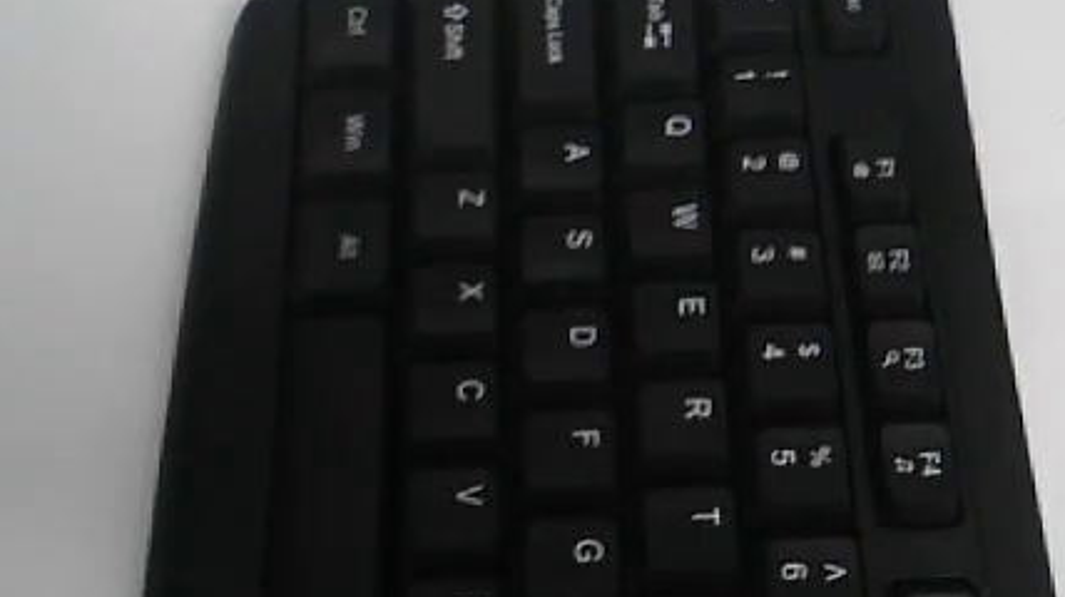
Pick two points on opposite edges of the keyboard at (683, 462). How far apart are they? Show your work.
Real size ≈ 14.3 cm
Edges: (161, 490), (1023, 445)
Size in the image = √((1023 − 161)² + (490 − 445)²) = 863 px
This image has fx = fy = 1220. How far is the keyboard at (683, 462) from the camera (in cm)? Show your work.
Distance from the camera = focal length × real size / size in the image = 1220 × 14.3 / 863 = 20.2 cm
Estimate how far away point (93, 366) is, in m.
0.223
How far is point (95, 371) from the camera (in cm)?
22.3
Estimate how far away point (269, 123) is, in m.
0.227
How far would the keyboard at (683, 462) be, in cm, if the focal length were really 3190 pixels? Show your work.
Distance from the camera = focal length × real size / size in the image = 3190 × 14.3 / 863 = 52.9 cm
